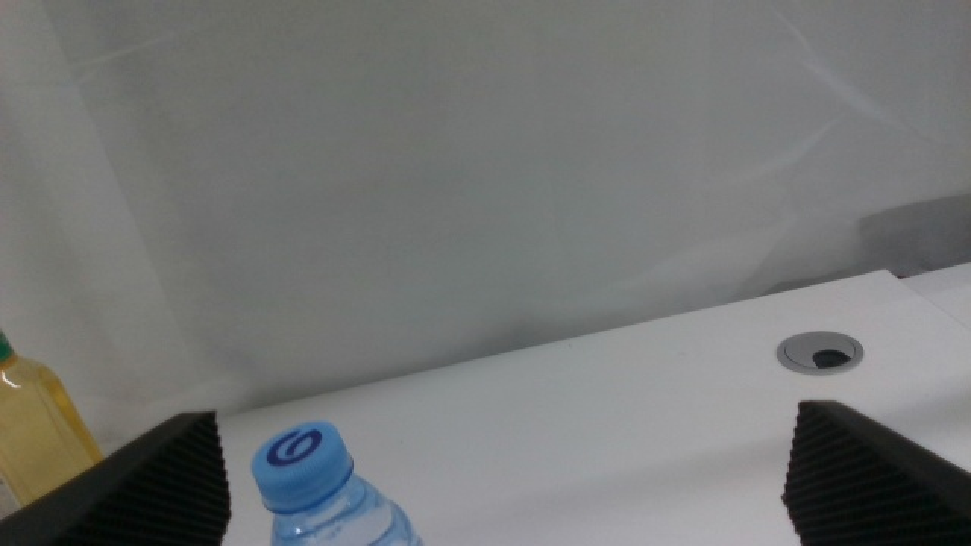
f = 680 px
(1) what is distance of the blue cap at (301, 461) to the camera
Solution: About 0.224 m
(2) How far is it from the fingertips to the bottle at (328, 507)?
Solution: About 0.127 m
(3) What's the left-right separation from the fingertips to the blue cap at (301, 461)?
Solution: Left 0.066 m
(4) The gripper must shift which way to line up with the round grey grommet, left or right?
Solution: Right
